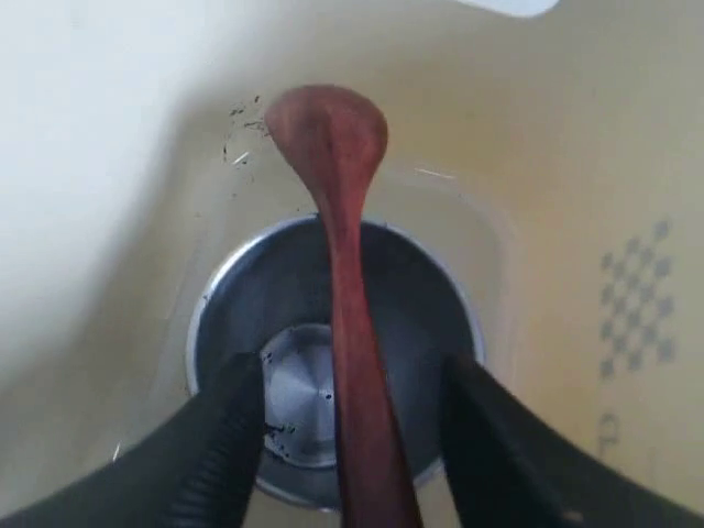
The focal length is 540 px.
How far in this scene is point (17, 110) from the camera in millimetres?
113

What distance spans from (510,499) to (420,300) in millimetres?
85

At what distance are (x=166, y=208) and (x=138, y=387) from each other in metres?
0.069

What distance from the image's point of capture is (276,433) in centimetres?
20.5

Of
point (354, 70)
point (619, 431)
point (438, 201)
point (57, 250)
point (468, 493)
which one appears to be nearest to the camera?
point (468, 493)

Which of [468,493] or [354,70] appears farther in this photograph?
[354,70]

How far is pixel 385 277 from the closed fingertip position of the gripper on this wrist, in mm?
55

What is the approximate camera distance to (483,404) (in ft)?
0.309

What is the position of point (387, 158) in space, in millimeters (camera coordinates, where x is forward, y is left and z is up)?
(258, -18, 40)

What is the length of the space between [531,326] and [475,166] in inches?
3.01

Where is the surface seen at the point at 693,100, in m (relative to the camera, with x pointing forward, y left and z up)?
(0.157, -0.099, 0.041)

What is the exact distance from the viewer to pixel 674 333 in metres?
0.151

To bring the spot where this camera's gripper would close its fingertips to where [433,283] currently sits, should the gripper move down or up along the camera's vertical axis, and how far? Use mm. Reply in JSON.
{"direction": "up", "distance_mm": 22}

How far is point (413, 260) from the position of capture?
158mm

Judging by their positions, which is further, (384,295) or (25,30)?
(384,295)

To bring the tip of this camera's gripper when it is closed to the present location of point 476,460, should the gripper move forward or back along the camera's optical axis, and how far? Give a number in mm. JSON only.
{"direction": "back", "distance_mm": 22}

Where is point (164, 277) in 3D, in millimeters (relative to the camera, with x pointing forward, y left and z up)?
(214, 73, -14)

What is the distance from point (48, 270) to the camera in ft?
0.458

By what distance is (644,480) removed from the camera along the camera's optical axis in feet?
0.488

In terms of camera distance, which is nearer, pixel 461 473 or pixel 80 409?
pixel 461 473

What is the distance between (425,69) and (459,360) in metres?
0.140

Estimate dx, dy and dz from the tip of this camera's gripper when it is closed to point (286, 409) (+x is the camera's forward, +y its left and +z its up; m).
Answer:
(0.089, 0.026, -0.031)

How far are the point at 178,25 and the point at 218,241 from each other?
0.092 metres

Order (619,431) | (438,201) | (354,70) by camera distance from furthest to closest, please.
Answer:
(438,201), (354,70), (619,431)

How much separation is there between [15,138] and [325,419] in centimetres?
14.4

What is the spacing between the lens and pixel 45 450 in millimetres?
160

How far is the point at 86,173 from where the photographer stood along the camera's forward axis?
0.147 m
